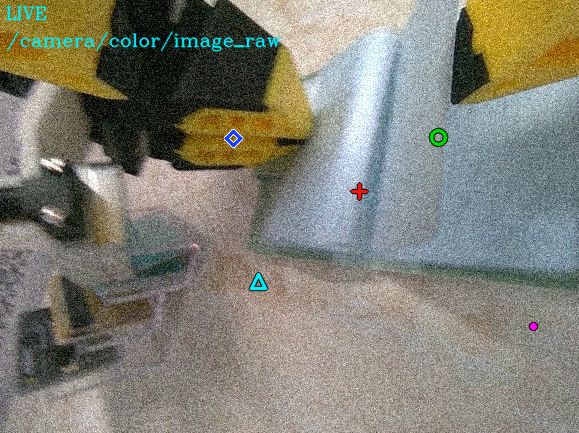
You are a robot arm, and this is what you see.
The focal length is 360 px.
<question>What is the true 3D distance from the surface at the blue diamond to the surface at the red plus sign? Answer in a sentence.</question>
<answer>Measured in 3D, the distance from the surface at the blue diamond to the surface at the red plus sign is 0.068 m.</answer>
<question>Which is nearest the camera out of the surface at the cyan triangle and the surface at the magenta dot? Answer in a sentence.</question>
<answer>Of the surface at the cyan triangle and the surface at the magenta dot, the shallower in depth is the surface at the magenta dot.</answer>
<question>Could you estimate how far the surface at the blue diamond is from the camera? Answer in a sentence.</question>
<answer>The surface at the blue diamond sits 0.173 m from the camera.</answer>
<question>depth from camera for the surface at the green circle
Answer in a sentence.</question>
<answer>The surface at the green circle lies at roughly 0.123 m from the camera.</answer>
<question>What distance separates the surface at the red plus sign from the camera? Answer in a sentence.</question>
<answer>The surface at the red plus sign has a depth from the camera of 0.147 m.</answer>
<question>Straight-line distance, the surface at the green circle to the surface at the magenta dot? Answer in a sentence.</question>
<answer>From the surface at the green circle to the surface at the magenta dot it is 0.066 m.</answer>
